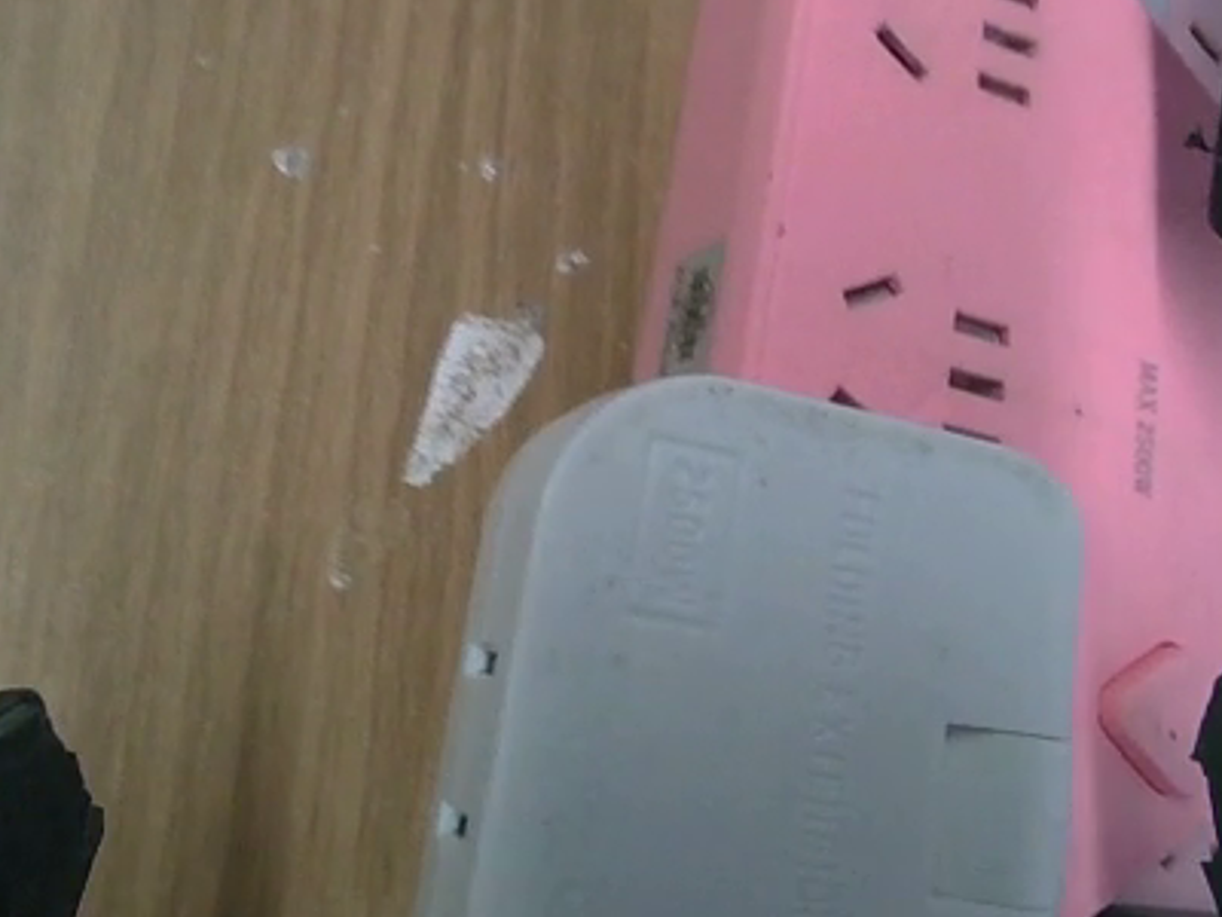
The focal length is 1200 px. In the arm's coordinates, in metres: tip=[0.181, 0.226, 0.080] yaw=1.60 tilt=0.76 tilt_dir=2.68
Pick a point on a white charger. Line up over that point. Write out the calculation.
White charger: pixel (750, 793)
Where the gripper would land: (643, 751)
Gap right in the image ≈ 0.008 m
Gap up in the image ≈ -0.003 m
Image right, in the arm's axes = (cos(yaw), sin(yaw)) = (cos(1.60), sin(1.60)) = (-0.029, 1.000)
Image up, in the arm's axes = (-sin(yaw), cos(yaw)) = (-1.000, -0.029)
Move = gap right × image right + gap up × image up = 0.008 × (-0.029, 1.000) + (-0.003) × (-1.000, -0.029) = (0.003, 0.008) m
Goal = tip + move = (0.181, 0.226) + (0.003, 0.008) = (0.184, 0.234) m
Distance to move = √(0.003² + 0.008²) = 0.009 m
Lined up already (within 0.02 m)? 0.009 < 0.02, so yes
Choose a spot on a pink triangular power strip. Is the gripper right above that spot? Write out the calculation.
Pink triangular power strip: pixel (933, 221)
Where the gripper would land: (643, 751)
Gap right in the image ≈ 0.040 m
Gap up in the image ≈ 0.051 m
Image right, in the arm's axes = (cos(yaw), sin(yaw)) = (cos(1.60), sin(1.60)) = (-0.029, 1.000)
Image up, in the arm's axes = (-sin(yaw), cos(yaw)) = (-1.000, -0.029)
Move = gap right × image right + gap up × image up = 0.040 × (-0.029, 1.000) + 0.051 × (-1.000, -0.029) = (-0.052, 0.039) m
Goal = tip + move = (0.181, 0.226) + (-0.052, 0.039) = (0.129, 0.265) m
Distance to move = √((-0.052)² + 0.039²) = 0.065 m
Lined up (within 0.02 m)? 0.065 ≥ 0.02, so no
